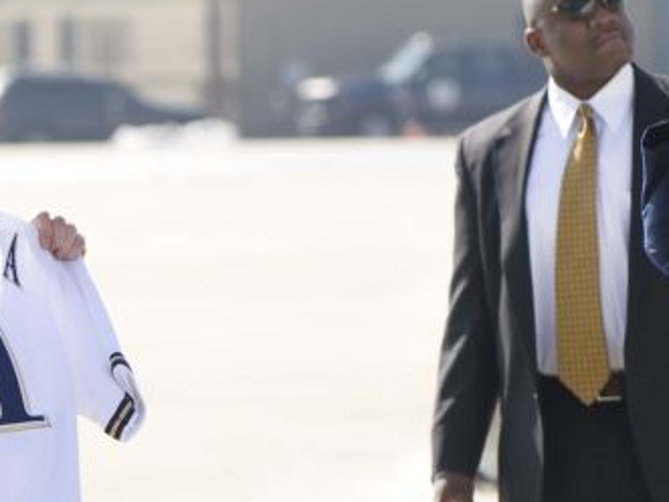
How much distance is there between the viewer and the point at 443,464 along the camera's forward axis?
552 inches

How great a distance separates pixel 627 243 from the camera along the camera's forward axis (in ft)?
44.9

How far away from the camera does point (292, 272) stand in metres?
57.5

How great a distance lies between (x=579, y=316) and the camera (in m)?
13.7

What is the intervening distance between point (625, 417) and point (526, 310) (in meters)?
0.34

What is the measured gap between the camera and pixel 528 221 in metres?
13.9

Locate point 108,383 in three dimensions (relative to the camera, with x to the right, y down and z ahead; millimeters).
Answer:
(-354, 207, 10671)

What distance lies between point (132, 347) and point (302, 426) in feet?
28.6

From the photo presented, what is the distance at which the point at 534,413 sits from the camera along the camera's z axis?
13757mm

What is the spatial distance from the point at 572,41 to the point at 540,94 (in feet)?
2.48

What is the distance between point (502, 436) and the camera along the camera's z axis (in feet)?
45.9

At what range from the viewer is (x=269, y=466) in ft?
107

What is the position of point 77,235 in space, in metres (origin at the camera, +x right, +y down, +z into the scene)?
(-0.41, -0.02, 10.78)

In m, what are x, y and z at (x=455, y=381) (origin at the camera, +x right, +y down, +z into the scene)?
(0.25, 0.27, 14.16)

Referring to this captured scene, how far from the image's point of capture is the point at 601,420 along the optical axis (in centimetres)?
1372
